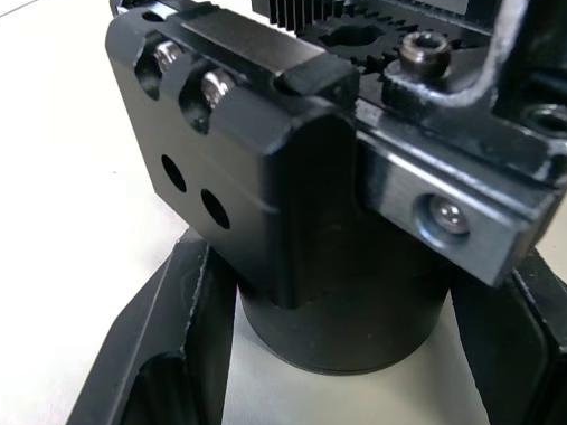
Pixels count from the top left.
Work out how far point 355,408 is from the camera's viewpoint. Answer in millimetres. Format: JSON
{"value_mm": 85}
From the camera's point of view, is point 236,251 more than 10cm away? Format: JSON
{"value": false}
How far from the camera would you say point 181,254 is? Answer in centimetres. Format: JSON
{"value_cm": 7.2}
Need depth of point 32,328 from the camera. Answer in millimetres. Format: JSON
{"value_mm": 102}
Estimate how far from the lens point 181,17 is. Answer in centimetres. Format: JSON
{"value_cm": 6.3}
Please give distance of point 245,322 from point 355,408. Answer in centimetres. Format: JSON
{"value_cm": 2.8}
